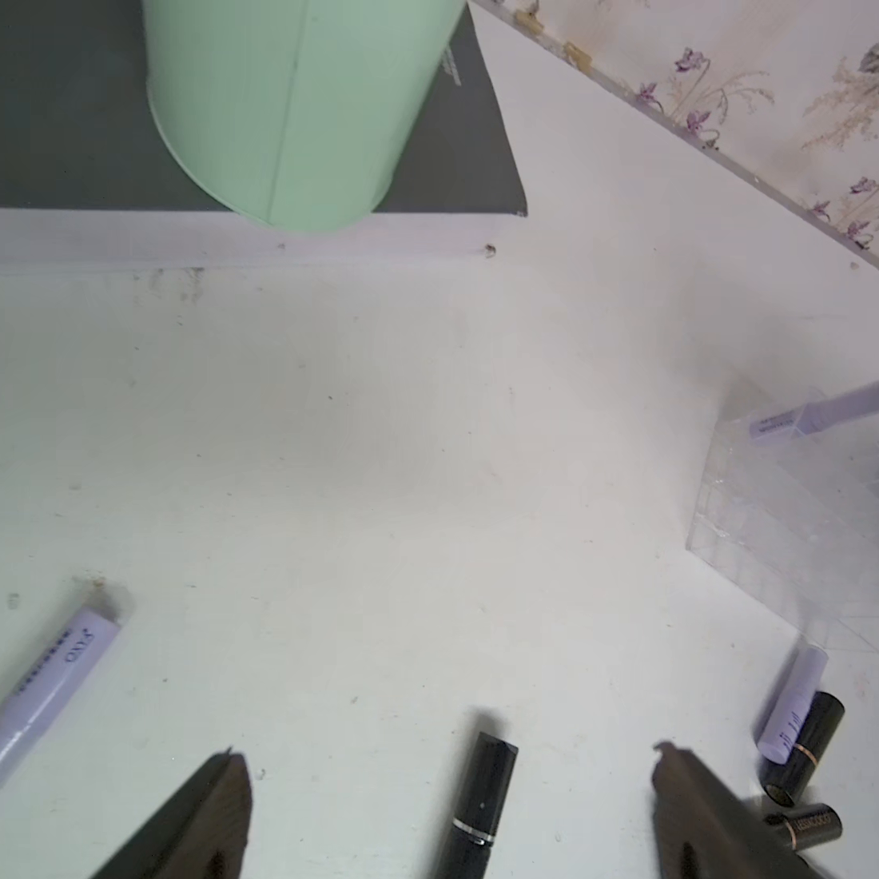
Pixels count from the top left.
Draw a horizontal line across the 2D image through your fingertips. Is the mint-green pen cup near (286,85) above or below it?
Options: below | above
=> above
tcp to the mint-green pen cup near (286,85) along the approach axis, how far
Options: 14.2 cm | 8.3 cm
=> 14.2 cm
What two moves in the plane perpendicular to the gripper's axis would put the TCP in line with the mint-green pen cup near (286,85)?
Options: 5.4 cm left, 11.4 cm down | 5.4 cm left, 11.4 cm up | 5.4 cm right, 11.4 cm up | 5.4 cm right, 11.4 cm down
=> 5.4 cm left, 11.4 cm up
